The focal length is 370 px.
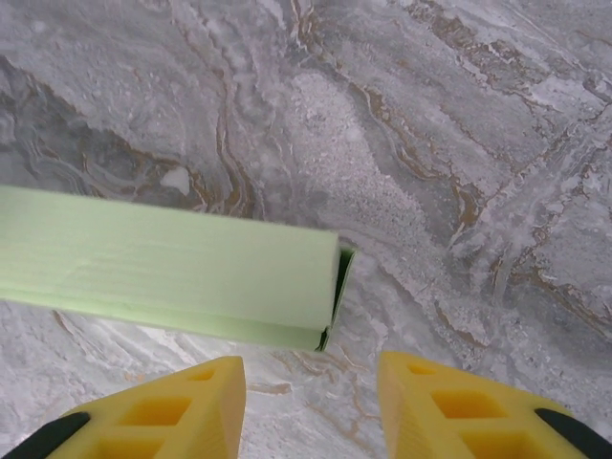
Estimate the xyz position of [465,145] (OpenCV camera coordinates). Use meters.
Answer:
(0.113, -0.060, 0.267)

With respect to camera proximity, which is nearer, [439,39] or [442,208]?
[442,208]

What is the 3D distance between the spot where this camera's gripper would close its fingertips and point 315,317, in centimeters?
4.1

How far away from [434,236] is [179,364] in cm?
17.9

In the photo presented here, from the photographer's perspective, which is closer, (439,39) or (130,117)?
(130,117)

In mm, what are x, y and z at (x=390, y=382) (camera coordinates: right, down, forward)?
(18, 34, 82)

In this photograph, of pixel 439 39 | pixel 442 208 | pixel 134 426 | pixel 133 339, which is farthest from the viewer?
pixel 439 39

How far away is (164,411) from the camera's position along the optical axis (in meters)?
0.073

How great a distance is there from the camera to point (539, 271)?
0.790 feet

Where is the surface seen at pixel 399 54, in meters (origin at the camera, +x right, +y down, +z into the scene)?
(0.071, -0.136, 0.289)

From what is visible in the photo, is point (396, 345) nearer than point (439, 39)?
Yes

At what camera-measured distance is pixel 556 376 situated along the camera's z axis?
8.75 inches

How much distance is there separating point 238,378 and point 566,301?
23.4cm

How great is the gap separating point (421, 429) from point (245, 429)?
0.588 ft

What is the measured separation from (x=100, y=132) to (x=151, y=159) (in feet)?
0.146

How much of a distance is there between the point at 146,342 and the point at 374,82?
0.239m

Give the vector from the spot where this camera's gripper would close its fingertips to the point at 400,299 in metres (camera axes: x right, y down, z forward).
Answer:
(0.057, 0.008, 0.141)

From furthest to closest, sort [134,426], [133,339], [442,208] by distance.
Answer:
[442,208] → [133,339] → [134,426]

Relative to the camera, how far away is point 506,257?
0.797 ft

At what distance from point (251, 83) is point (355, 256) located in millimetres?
152

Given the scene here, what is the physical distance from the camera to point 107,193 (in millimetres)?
253

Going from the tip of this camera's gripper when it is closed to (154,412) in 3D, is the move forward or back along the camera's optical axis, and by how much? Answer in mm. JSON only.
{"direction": "back", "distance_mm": 21}

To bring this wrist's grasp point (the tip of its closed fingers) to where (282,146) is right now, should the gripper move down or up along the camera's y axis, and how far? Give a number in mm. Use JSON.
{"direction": "up", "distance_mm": 94}

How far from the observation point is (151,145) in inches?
10.38

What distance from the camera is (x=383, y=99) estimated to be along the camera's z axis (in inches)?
10.90

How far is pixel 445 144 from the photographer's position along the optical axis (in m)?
0.267

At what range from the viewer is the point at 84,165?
0.849 feet
